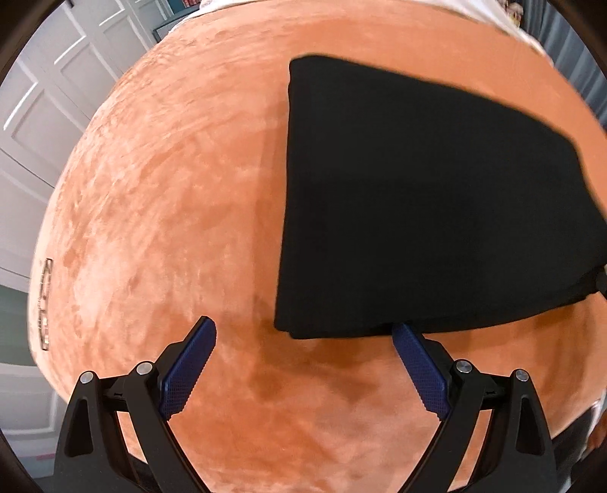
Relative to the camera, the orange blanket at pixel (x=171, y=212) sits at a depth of 18.1 cm.
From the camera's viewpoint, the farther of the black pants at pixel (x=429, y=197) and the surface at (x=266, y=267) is the surface at (x=266, y=267).
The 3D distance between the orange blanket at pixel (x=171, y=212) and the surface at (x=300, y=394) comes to 17.8 cm.
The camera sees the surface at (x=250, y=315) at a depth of 14.7 cm.
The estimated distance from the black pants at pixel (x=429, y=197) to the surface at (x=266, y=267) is 11.3 cm.
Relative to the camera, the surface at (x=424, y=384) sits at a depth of 7.2 cm.
